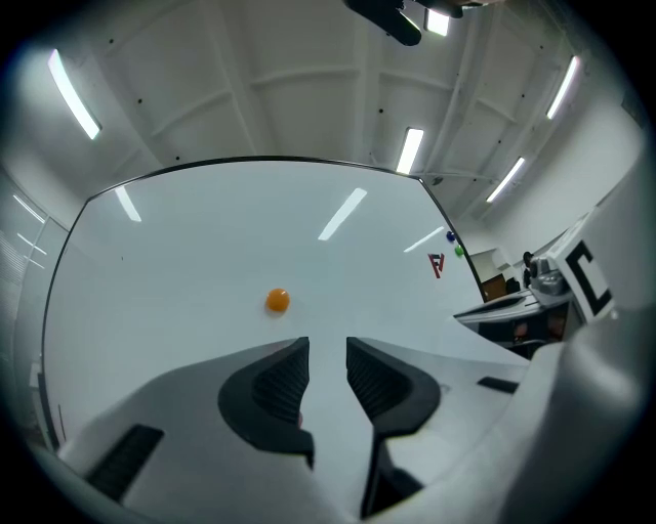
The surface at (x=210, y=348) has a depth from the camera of 15 centimeters.
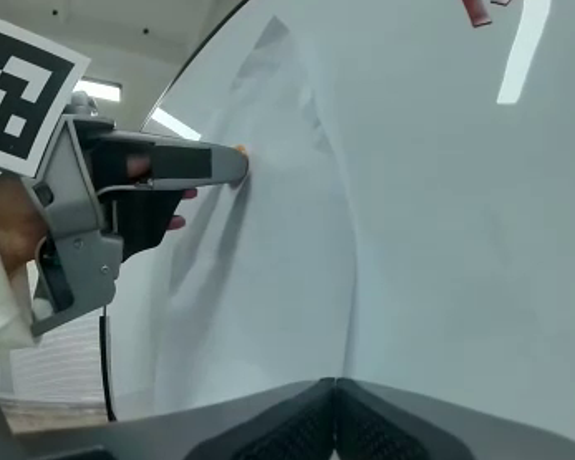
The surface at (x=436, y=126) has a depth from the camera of 10 centimeters.
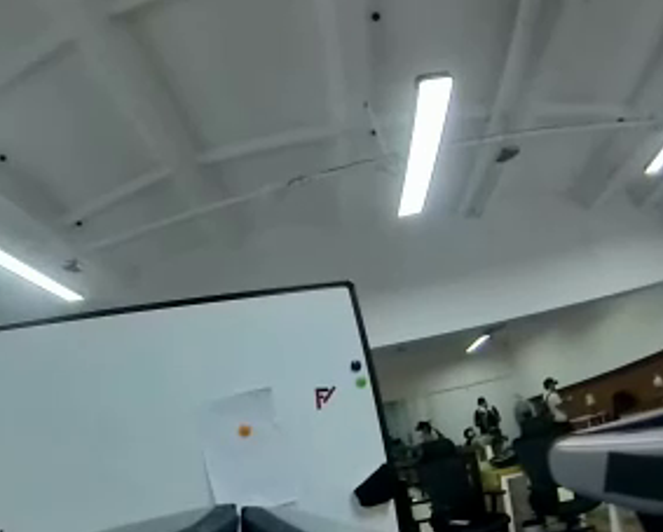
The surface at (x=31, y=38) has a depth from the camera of 174 centimeters.
